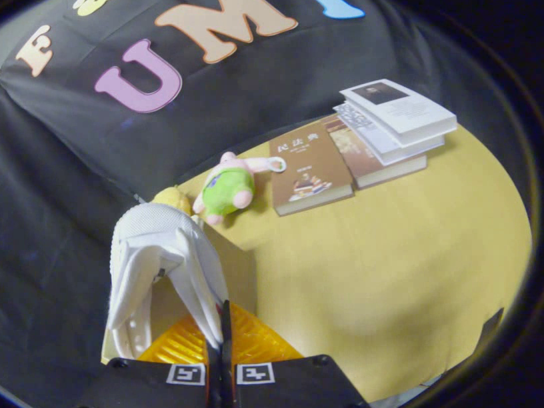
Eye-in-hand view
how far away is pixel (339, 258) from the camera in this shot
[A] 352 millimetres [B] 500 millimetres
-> [A] 352 millimetres
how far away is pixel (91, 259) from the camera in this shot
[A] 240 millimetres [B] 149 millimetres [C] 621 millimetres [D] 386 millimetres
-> [C] 621 millimetres
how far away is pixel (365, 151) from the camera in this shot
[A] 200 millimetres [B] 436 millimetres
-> [B] 436 millimetres
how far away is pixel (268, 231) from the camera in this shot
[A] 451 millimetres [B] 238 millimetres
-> [A] 451 millimetres
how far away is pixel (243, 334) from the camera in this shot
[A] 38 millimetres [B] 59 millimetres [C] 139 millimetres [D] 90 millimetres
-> [D] 90 millimetres
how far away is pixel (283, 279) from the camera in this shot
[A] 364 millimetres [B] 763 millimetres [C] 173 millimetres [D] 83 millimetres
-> [A] 364 millimetres
